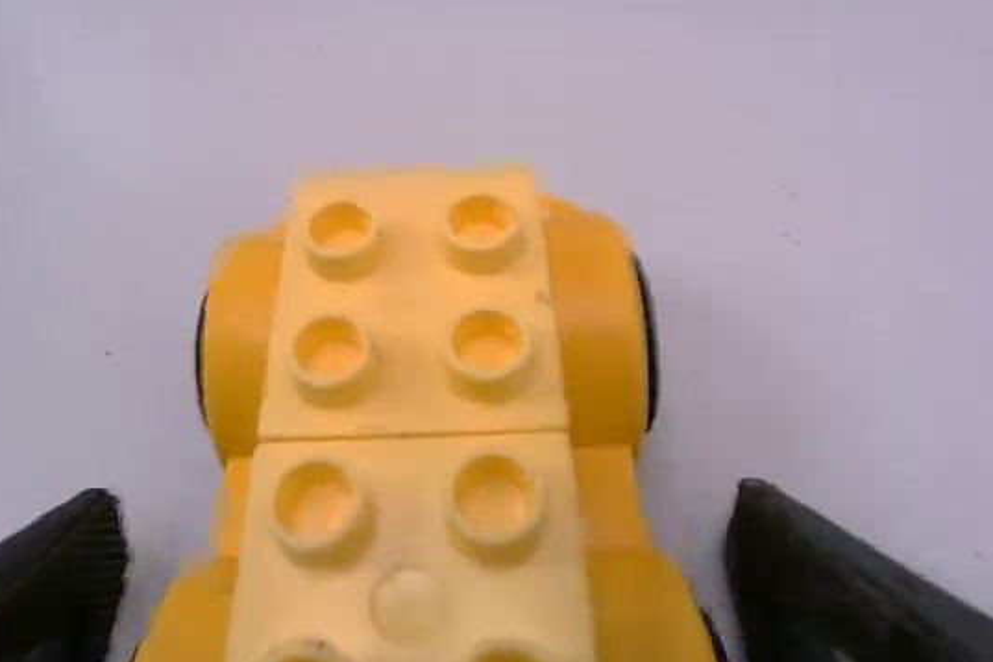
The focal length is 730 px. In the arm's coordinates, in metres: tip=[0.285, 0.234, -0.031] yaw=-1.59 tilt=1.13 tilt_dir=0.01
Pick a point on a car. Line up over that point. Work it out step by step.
Car: pixel (411, 435)
Spot straight below the gripper: (423, 525)
Error right in the picture ≈ 0.001 m
Error up in the picture ≈ -0.001 m
Picture right, in the arm's axes = (cos(yaw), sin(yaw)) = (cos(-1.59), sin(-1.59)) = (-0.019, -1.000)
Picture up, in the arm's axes = (-sin(yaw), cos(yaw)) = (1.000, -0.019)
Move = error right * picture right + error up * picture up = 0.001 * (-0.019, -1.000) + (-0.001) * (1.000, -0.019) = (-0.001, -0.001) m
Target = tip + move = (0.285, 0.234) + (-0.001, -0.001) = (0.284, 0.233) m
Length of the move = sqrt((-0.001)^2 + (-0.001)^2) = 0.001 m
Already lined up (within 0.02 m)? 0.001 < 0.02, so yes
